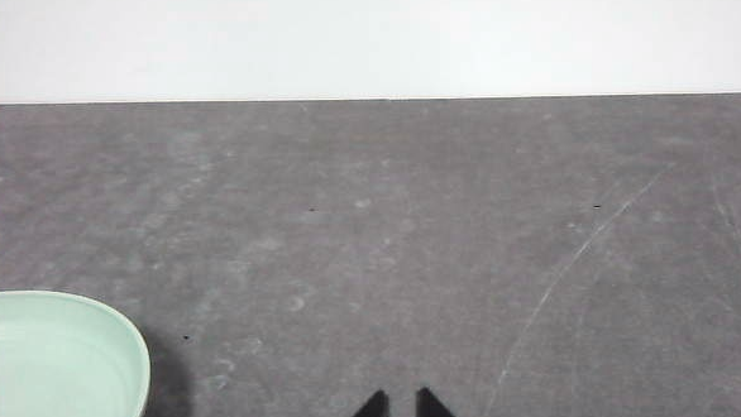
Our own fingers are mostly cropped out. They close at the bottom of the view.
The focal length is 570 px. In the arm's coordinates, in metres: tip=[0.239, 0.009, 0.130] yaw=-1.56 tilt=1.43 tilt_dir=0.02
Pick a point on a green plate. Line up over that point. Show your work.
Green plate: pixel (55, 407)
Spot straight below the gripper: below the picture
Error right in the picture ≈ -0.180 m
Error up in the picture ≈ 0.123 m
Picture right, in the arm's axes = (cos(yaw), sin(yaw)) = (cos(-1.56), sin(-1.56)) = (0.011, -1.000)
Picture up, in the arm's axes = (-sin(yaw), cos(yaw)) = (1.000, 0.011)
Move = error right · picture right + error up · picture up = -0.180 · (0.011, -1.000) + 0.123 · (1.000, 0.011) = (0.121, 0.181) m
Target = tip + move = (0.239, 0.009) + (0.121, 0.181) = (0.360, 0.190) m
Distance to move = √(0.121² + 0.181²) = 0.218 m
Lined up before moving (within 0.02 m)? 0.218 ≥ 0.02, so no
